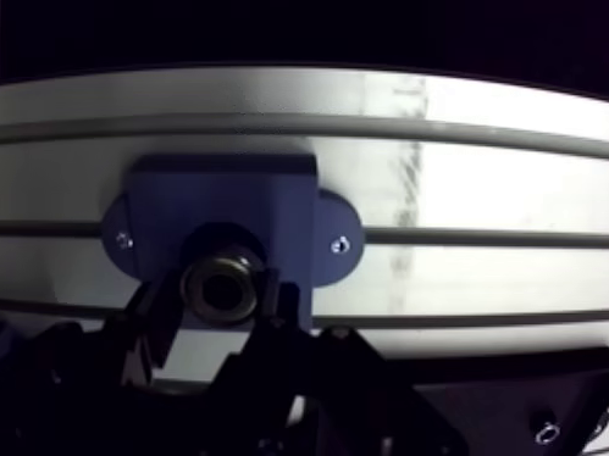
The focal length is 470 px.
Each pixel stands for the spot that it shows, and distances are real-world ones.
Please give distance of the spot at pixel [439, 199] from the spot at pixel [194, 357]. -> About 15.2 centimetres.
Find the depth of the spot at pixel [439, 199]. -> About 20.3 centimetres.
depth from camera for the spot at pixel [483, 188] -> About 20.1 centimetres.
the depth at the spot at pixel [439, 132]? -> About 19.4 centimetres.
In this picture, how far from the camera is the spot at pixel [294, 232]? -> About 18.1 centimetres.
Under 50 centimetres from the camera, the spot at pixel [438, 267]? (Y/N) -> Y.
